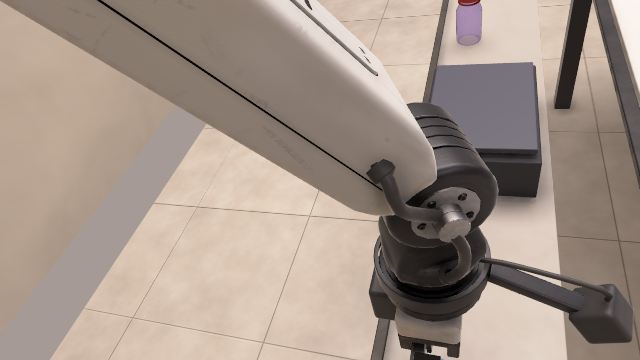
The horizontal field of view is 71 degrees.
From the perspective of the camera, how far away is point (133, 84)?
6.441 ft

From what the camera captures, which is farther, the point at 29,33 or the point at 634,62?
the point at 29,33

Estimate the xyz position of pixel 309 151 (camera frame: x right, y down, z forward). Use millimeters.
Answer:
(-4, -10, 162)

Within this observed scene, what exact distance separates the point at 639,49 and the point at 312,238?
1000 millimetres

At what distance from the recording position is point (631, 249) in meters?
1.20

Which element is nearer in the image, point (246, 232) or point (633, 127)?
point (633, 127)

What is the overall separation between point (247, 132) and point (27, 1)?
69mm

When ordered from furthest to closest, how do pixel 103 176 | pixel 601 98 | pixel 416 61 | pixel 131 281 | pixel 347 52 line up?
pixel 416 61 > pixel 103 176 > pixel 601 98 > pixel 131 281 > pixel 347 52

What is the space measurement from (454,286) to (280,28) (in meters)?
0.19

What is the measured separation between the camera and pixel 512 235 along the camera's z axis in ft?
1.73

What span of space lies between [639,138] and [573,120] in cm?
112.7

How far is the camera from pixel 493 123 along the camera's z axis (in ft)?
1.83

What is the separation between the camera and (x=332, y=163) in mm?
168

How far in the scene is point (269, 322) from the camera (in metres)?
1.28

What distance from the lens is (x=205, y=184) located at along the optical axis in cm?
176.5

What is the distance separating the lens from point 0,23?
4.657 ft

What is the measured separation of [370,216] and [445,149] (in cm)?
128.4

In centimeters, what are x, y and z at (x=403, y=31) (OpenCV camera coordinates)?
(41.6, -73.9, 225.1)

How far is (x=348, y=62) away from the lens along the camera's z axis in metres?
0.15

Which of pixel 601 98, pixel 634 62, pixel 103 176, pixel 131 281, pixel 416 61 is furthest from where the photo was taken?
pixel 416 61

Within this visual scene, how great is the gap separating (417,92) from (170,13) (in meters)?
1.84

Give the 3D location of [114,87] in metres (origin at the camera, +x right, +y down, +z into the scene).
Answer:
(-0.847, -0.381, 1.864)

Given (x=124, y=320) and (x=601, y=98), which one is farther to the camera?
(x=601, y=98)
